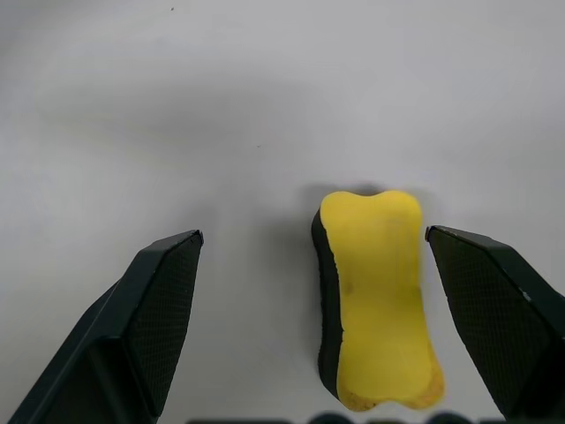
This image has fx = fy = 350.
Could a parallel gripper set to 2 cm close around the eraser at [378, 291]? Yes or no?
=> No.
